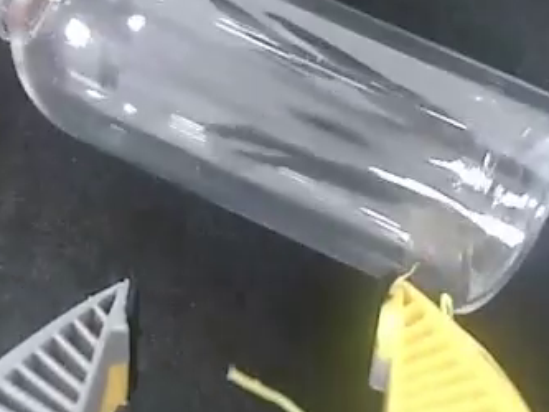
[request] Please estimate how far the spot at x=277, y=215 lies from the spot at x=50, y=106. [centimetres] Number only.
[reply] 5.2
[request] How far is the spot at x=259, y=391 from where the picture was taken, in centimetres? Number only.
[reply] 15.8
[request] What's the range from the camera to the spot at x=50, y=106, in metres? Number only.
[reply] 0.151
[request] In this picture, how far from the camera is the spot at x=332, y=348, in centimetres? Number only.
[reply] 15.8
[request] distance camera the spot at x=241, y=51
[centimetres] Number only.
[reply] 14.3
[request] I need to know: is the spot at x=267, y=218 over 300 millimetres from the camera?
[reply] No
